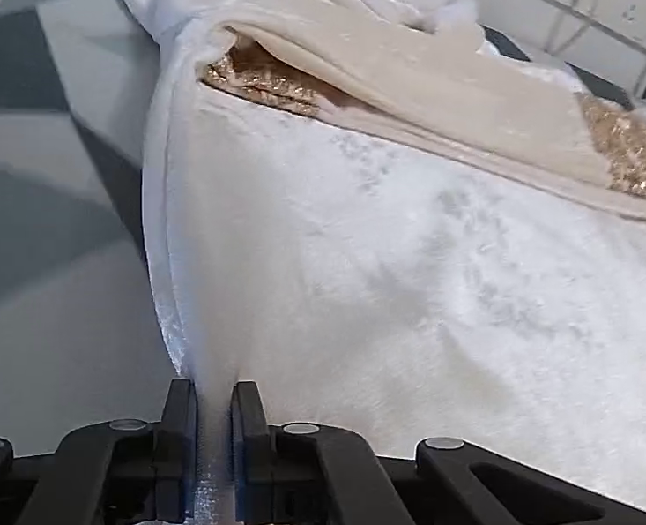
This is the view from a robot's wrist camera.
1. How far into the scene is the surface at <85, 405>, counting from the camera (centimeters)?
22.4 centimeters
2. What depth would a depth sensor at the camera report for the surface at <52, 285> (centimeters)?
25.2 centimeters
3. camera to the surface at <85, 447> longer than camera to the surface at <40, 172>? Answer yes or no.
no
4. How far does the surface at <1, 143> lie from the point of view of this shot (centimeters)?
29.1 centimeters
